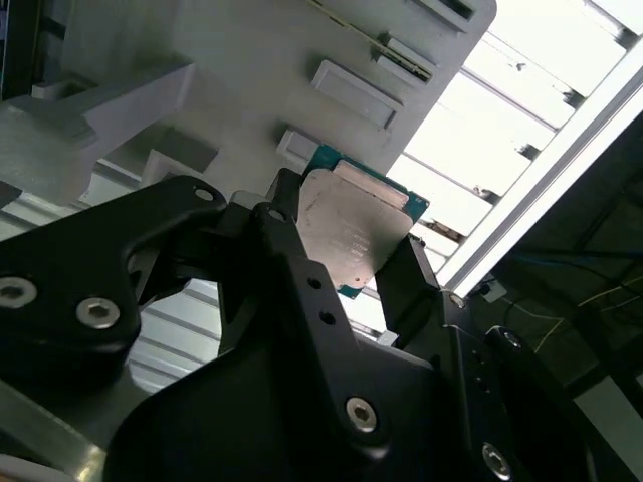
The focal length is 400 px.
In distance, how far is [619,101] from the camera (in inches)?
9.87

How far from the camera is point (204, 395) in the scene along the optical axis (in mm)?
64

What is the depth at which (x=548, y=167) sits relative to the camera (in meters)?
0.276

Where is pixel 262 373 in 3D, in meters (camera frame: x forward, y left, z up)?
(0.073, 0.010, -0.025)

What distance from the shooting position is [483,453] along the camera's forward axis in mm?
68

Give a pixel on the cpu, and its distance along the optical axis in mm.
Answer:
[355,220], 146 mm

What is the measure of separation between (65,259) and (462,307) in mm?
103

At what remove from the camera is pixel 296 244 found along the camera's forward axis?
10.3cm

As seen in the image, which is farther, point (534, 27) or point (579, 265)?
point (579, 265)

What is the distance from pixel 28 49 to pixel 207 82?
0.106m

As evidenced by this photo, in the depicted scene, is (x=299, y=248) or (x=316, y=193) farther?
(x=316, y=193)

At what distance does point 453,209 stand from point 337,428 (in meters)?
0.263

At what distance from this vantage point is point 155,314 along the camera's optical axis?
36.4 centimetres

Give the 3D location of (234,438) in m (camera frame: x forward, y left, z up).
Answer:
(0.060, 0.013, -0.030)

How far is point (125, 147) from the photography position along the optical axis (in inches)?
10.81

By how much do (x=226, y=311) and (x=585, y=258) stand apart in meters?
1.397

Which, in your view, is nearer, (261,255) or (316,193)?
(261,255)

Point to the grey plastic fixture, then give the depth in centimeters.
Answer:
(251, 59), 24.2 centimeters

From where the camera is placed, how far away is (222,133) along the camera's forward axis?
0.266 metres
